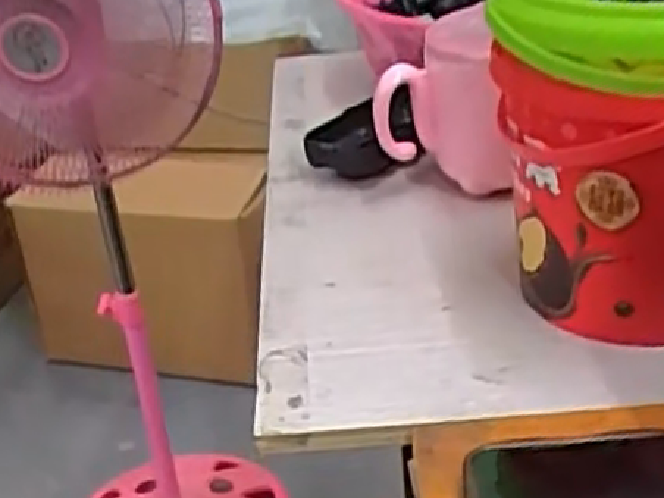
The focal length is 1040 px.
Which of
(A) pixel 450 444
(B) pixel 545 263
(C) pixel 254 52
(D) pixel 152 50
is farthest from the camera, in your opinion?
(C) pixel 254 52

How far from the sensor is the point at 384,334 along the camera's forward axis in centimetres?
48.5

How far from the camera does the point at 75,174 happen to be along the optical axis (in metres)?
1.099

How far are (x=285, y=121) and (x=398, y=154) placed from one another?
0.133m

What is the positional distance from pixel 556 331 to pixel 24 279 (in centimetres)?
148.2

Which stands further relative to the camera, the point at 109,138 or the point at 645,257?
the point at 109,138

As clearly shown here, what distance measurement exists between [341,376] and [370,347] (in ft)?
0.078

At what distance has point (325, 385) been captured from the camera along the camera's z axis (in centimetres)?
45.3

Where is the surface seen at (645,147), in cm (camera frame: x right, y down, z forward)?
(12.1, -3.9, 40.1)

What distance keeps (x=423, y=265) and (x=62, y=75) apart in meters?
0.578

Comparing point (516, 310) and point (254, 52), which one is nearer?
point (516, 310)

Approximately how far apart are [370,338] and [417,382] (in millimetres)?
39

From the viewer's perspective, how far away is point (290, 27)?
1.599 metres

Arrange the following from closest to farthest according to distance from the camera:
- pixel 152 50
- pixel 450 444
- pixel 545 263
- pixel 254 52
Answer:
pixel 450 444 → pixel 545 263 → pixel 152 50 → pixel 254 52

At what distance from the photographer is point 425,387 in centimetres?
44.9

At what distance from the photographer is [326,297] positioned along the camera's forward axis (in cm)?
51.5

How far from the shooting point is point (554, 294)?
465 millimetres

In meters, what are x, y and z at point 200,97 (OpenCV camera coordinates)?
(-0.139, -0.160, 1.098)

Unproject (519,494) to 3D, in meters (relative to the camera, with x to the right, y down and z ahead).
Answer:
(0.095, 0.124, 0.526)

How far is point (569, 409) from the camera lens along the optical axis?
0.422m

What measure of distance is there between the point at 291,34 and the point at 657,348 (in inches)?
49.69

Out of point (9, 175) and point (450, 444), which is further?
point (9, 175)

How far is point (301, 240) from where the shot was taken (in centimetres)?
57.4
